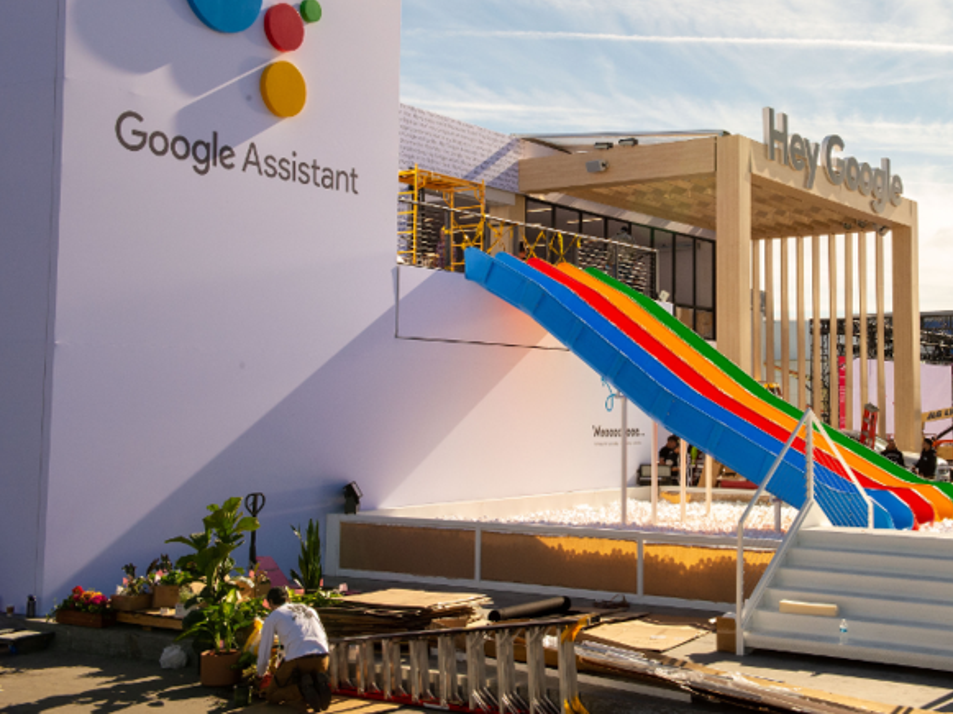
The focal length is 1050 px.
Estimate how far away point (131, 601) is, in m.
10.602
